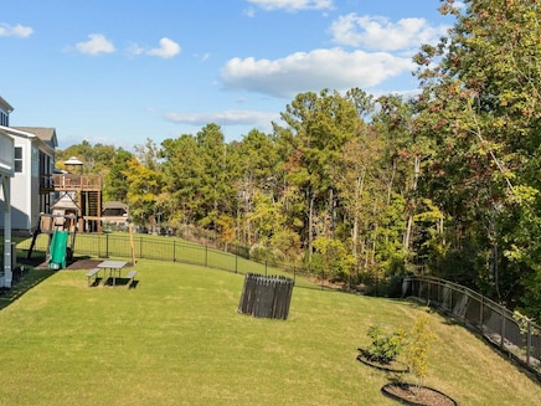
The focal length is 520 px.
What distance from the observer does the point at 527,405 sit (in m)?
9.20

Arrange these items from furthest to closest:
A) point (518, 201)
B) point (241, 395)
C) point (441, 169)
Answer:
point (441, 169) → point (518, 201) → point (241, 395)

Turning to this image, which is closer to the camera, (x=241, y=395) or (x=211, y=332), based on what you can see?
(x=241, y=395)

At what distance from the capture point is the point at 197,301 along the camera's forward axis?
14.7 m

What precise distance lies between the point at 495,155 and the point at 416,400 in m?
11.4

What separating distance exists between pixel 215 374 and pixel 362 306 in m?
9.76

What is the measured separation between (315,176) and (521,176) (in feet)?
86.9

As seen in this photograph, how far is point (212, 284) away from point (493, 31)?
13273 millimetres

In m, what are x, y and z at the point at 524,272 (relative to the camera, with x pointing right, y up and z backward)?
(8.95, -2.50, -19.42)

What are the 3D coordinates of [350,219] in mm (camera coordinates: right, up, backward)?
(5779, -1214, -38968)

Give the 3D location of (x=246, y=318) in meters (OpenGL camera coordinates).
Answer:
(-0.62, -2.93, -13.14)

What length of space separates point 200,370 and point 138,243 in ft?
77.7

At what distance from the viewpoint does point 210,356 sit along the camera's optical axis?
31.3ft

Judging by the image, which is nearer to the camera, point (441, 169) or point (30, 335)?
point (30, 335)

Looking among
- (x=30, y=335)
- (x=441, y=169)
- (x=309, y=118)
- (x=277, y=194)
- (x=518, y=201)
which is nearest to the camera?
(x=30, y=335)

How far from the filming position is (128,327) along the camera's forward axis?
1112cm

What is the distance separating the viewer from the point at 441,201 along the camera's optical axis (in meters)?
30.1

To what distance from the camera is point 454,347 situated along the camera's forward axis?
13.0 m

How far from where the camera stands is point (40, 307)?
1219cm

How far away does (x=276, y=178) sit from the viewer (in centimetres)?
5115

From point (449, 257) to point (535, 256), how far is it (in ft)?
47.5

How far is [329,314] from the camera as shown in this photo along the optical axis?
15042 millimetres

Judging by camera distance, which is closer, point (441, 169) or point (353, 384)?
point (353, 384)
